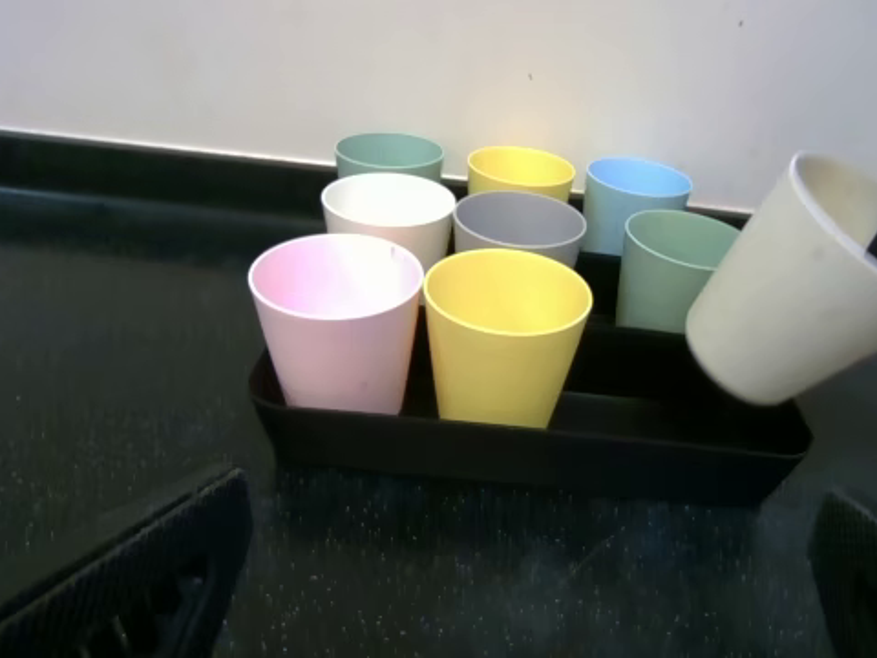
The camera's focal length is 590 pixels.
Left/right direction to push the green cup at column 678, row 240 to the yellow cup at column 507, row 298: left.
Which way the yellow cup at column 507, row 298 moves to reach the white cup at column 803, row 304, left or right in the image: right.
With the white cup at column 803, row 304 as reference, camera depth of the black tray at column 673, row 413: farther.
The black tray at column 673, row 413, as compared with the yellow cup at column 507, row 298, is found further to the right in the image.
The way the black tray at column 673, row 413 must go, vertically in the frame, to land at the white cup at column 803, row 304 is up.
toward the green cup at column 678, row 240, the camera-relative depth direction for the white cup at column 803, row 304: farther
